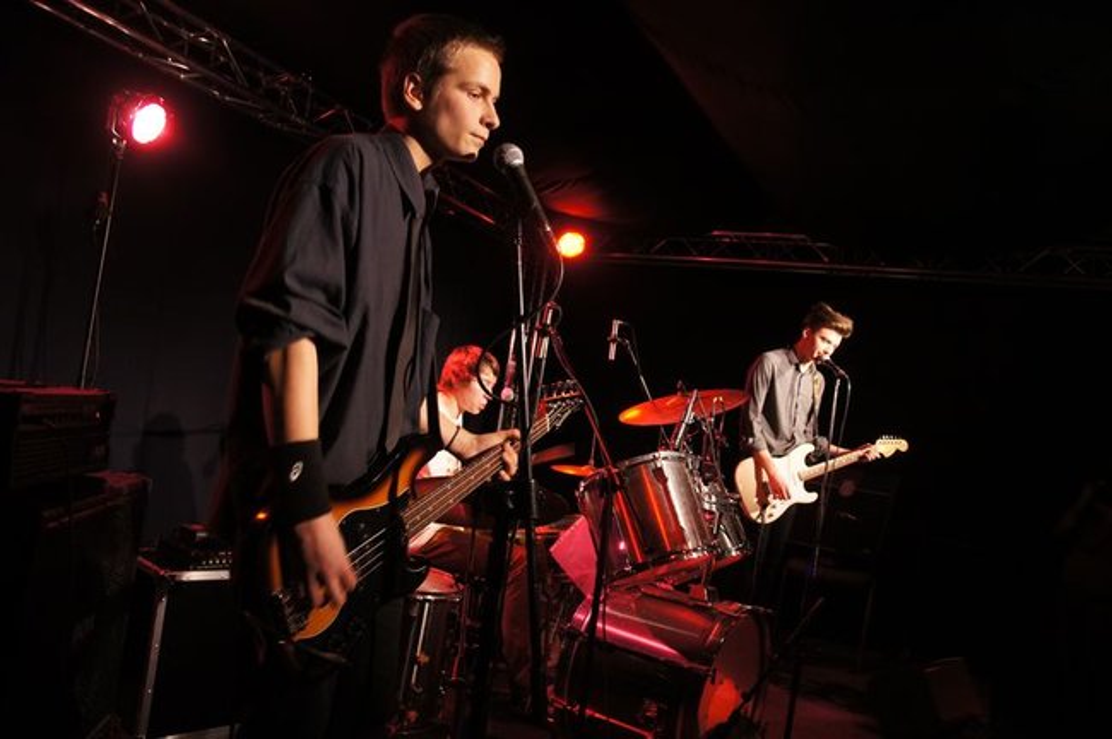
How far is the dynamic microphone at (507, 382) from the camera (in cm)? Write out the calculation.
Edge pixels: (509, 357), (507, 403)
True size parallel to the image plane ~ 17.4 cm
Size in the image = sqrt((509 - 507)**2 + (403 - 357)**2) = 46 px
Focal length ~ 770 px
Depth = focal length * true size / size in the image = 770 * 17.4 / 46 = 291.3 cm
